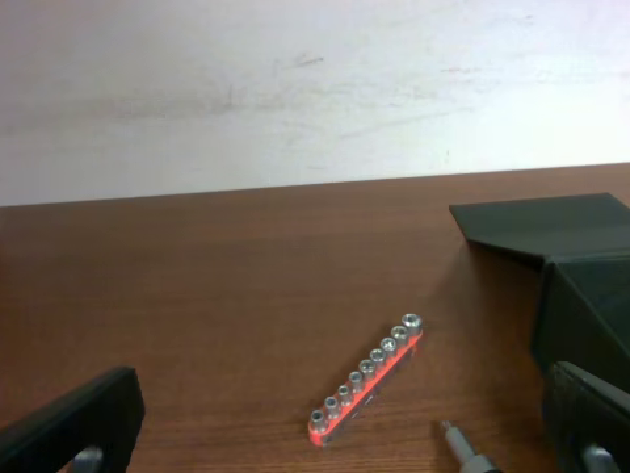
Measured in 3D, the distance from the surface at (458, 426) to the surface at (399, 322) is 0.107 m.
The 3D distance between the surface at (295, 288) and the surface at (316, 74) comes to 0.296 m.
Seen from the camera, the surface at (295, 288) lies at a depth of 0.420 m.
The surface at (458, 426) sits 0.269 m from the camera.
Comparing how far the surface at (316, 74) and the surface at (399, 322) are from the camera, the farther is the surface at (316, 74).
